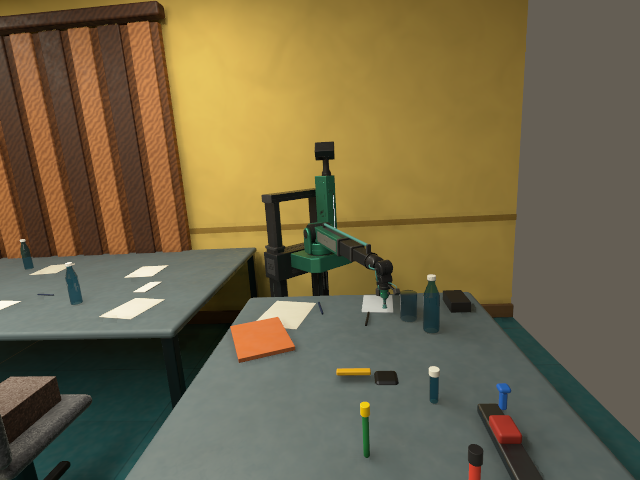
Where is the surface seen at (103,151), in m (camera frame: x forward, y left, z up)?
(3.086, 1.806, 0.738)

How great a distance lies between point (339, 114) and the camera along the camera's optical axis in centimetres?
300.3

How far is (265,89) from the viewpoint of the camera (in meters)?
3.004

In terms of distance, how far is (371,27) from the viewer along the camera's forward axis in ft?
9.332

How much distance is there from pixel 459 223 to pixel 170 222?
2.463m

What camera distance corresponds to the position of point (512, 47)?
9.193ft

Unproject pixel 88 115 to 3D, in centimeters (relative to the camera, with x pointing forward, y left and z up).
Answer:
(302.9, 189.5, 101.9)

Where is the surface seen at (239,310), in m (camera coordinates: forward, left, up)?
(3.414, 0.743, -0.651)

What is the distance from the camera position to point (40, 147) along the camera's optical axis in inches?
122.80

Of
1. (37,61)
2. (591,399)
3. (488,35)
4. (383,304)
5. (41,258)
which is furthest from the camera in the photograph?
(41,258)

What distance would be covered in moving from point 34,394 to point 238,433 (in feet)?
3.520

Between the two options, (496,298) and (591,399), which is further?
(496,298)

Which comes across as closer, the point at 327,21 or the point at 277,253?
the point at 277,253

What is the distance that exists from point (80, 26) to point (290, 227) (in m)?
2.308

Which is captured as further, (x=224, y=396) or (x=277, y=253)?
(x=277, y=253)

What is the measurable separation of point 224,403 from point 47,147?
10.098 ft

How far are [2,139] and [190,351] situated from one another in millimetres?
2440

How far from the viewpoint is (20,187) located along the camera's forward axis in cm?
321.2

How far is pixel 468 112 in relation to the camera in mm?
2927

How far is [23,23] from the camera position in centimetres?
288.8

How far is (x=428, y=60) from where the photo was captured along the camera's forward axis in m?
2.865

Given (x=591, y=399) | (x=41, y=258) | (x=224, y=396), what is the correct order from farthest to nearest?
(x=41, y=258)
(x=591, y=399)
(x=224, y=396)

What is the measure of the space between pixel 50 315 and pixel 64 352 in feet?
4.628
